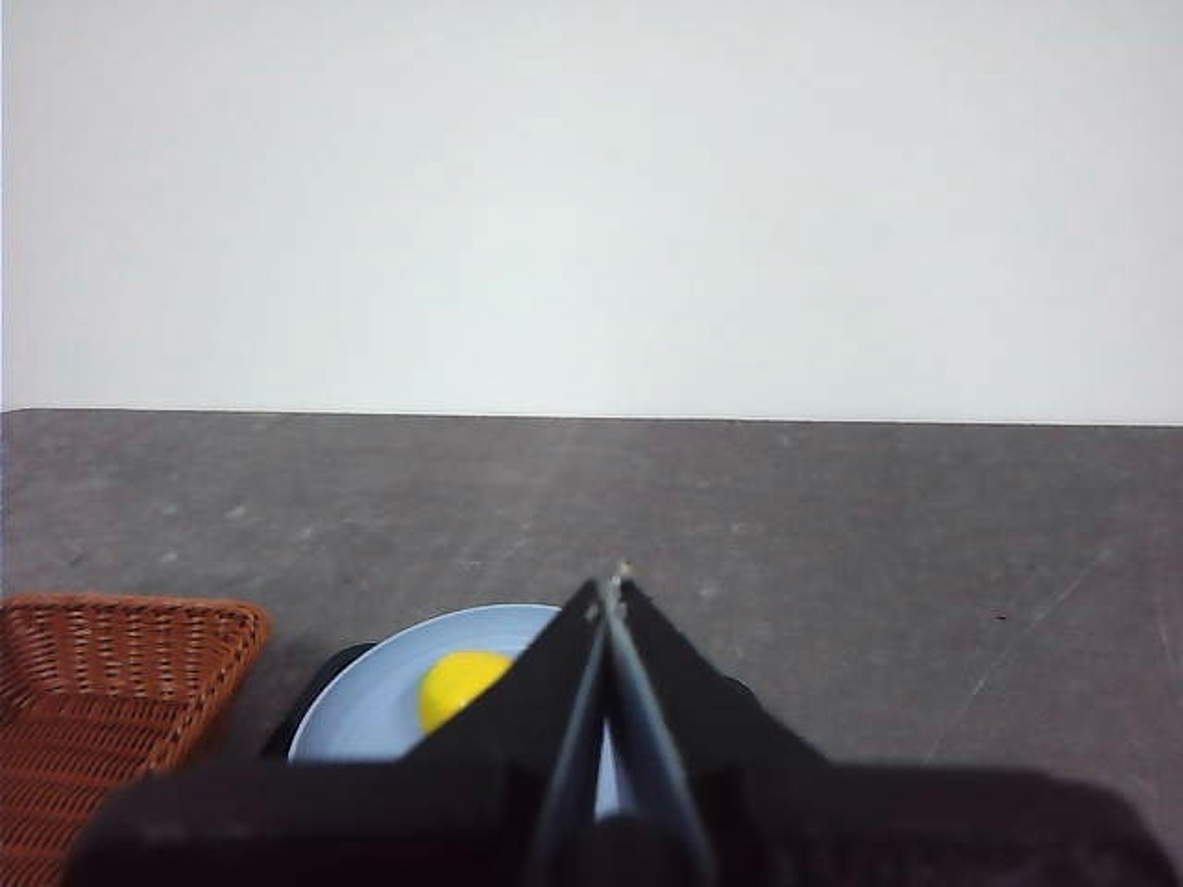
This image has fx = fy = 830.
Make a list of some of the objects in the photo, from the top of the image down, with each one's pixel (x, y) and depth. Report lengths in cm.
- brown wicker basket: [98, 693]; 50.5 cm
- light blue plate: [370, 710]; 47.0 cm

